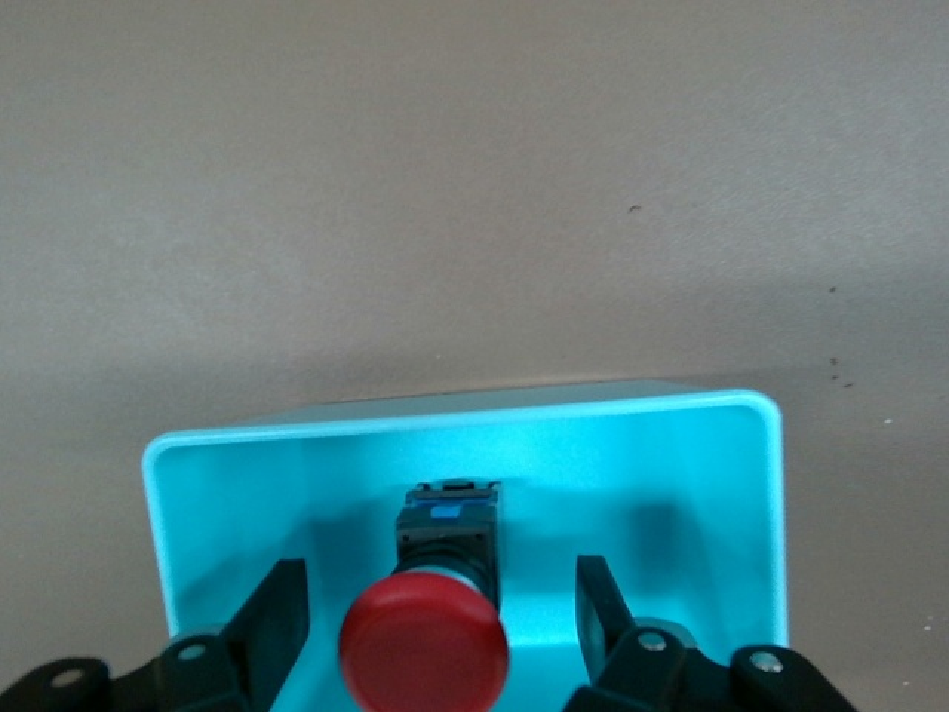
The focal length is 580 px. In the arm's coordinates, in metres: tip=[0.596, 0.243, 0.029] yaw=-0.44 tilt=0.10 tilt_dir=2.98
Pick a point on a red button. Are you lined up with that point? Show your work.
Red button: pixel (423, 648)
Spot straight below the gripper: (443, 579)
Offset right in the image ≈ 0.003 m
Offset up in the image ≈ 0.006 m (measured in the arm's xy plane; from this camera angle, the point appears below the landing spot)
Image right, in the arm's axes = (cos(yaw), sin(yaw)) = (cos(-0.44), sin(-0.44)) = (0.905, -0.426)
Image up, in the arm's axes = (-sin(yaw), cos(yaw)) = (0.426, 0.905)
Move = offset right × image right + offset up × image up = 0.003 × (0.905, -0.426) + 0.006 × (0.426, 0.905) = (0.005, 0.004) m
New position = tip + move = (0.596, 0.243) + (0.005, 0.004) = (0.601, 0.247) m
Length of the move = √(0.005² + 0.004²) = 0.006 m
Lined up (within 0.02 m)? 0.006 < 0.02, so yes
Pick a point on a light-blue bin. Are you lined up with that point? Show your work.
Light-blue bin: pixel (697, 491)
Spot straight below the gripper: (443, 579)
Offset right in the image ≈ 0.074 m
Offset up in the image ≈ 0.021 m
Image right, in the arm's axes = (cos(yaw), sin(yaw)) = (cos(-0.44), sin(-0.44)) = (0.905, -0.426)
Image up, in the arm's axes = (-sin(yaw), cos(yaw)) = (0.426, 0.905)
Move = offset right × image right + offset up × image up = 0.074 × (0.905, -0.426) + 0.021 × (0.426, 0.905) = (0.076, -0.013) m
New position = tip + move = (0.596, 0.243) + (0.076, -0.013) = (0.672, 0.230) m
Length of the move = √(0.076² + (-0.013)²) = 0.077 m
Lined up (within 0.02 m)? 0.077 ≥ 0.02, so no
